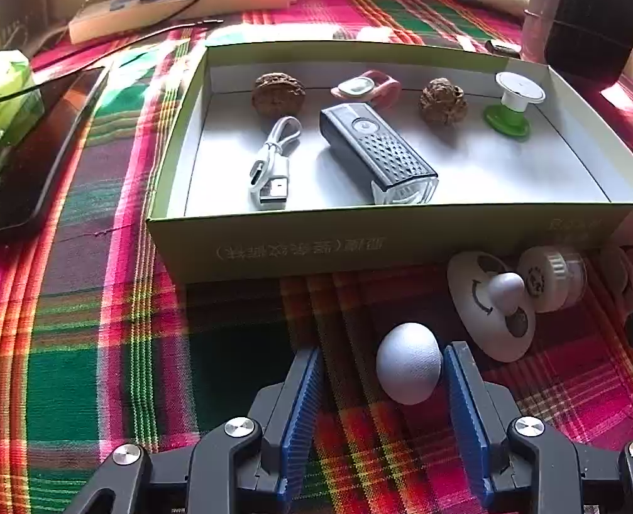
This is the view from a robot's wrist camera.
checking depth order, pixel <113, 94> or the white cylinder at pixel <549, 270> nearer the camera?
The white cylinder at pixel <549, 270>

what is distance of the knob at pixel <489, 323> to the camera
Roughly 0.116 m

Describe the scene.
A dark two-fingered gripper with blue pads reaches around a white egg-shaped object on a colourful plaid cloth. Behind it, a shallow green box with a white inside holds two walnuts, a short white USB cable, a black and grey device and other small items. A white piece with a curved arrow on it lies to the right, and a dark phone-like slab is on the left.

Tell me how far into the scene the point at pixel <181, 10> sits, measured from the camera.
Roughly 0.322 m

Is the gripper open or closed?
Open

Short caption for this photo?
Gripper around a white egg-shaped object

